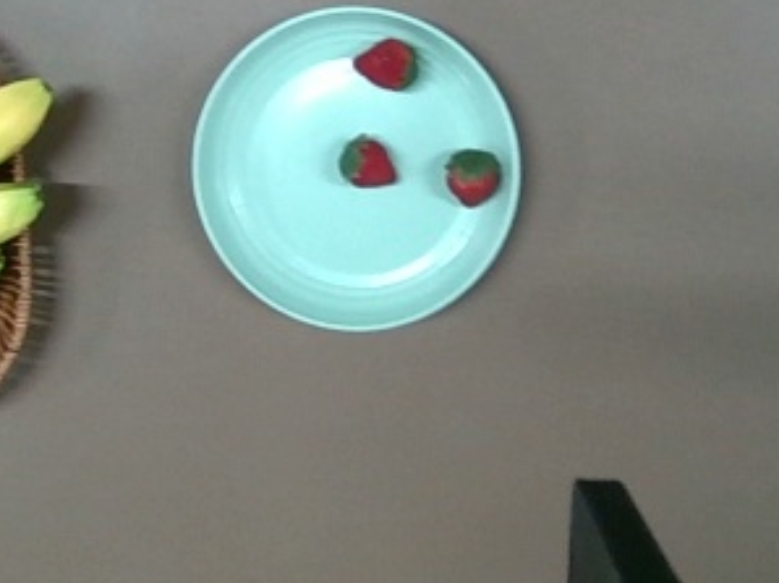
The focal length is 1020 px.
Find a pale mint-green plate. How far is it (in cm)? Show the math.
Position in the image: (338, 254)
Opposite edges: (192, 169), (518, 169)
Apparent size = 518 - 192 = 326 px
Actual size: about 19.9 cm
Distance from the camera = focal length * actual size / apparent size = 1020 * 19.9 / 326 = 62.3 cm
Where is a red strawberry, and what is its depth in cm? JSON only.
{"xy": [385, 64], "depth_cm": 60.3}
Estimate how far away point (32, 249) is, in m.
0.673
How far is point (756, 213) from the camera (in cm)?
61.8
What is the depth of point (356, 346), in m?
0.655
